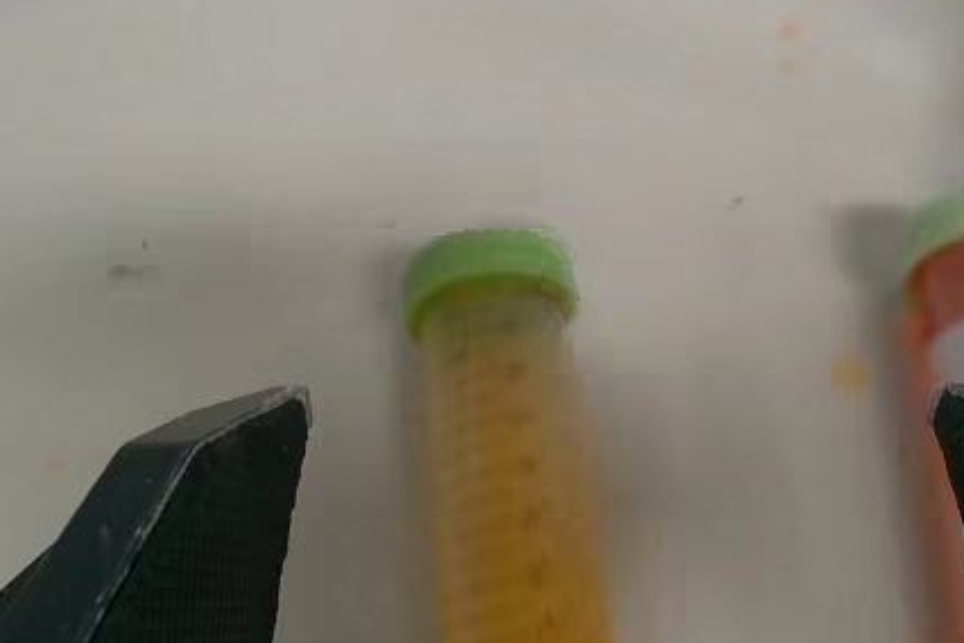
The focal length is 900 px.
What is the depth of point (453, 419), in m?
0.15
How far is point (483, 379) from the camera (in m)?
0.16
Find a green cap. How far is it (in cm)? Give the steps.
Location: (492, 268)
Endpoints: (406, 288), (572, 266)
Apparent size = √((572 - 406)² + (288 - 266)²) = 167 px
Actual size ≈ 3.1 cm
Depth = focal length · actual size / apparent size = 900 · 3.1 / 167 = 16.7 cm
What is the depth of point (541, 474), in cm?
14.9
